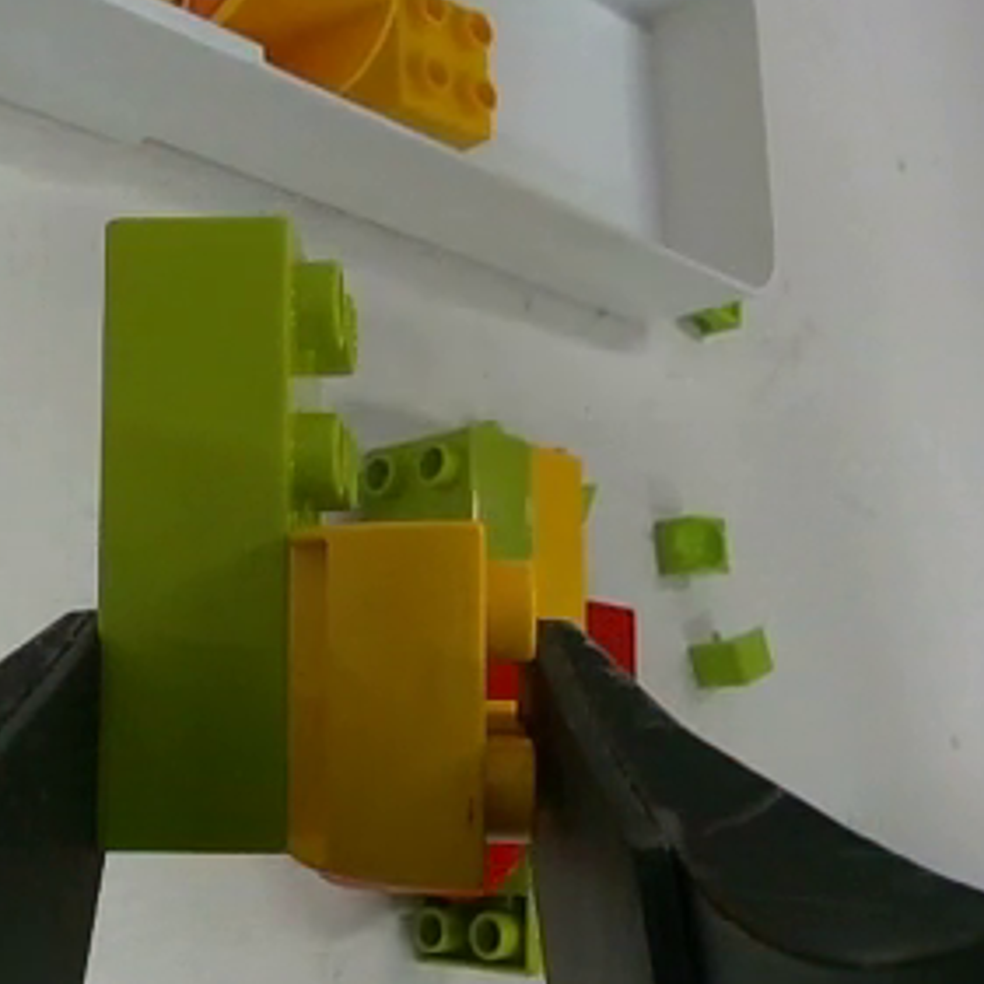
the location of the green lego seen at (218,316) relative to the yellow block seen at (411,775), in camera left/right, up/down, forward/back: 19 millimetres to the left, 43 millimetres up and 17 millimetres forward
direction to move the tall green brick seen at (474,474) to reach the green lego seen at (218,316), left or right: left
Vertical direction in the photo, the green lego seen at (218,316) to the tall green brick seen at (474,474): down.
the tall green brick seen at (474,474) is the destination; in depth from the camera, the yellow block seen at (411,775) goes farther
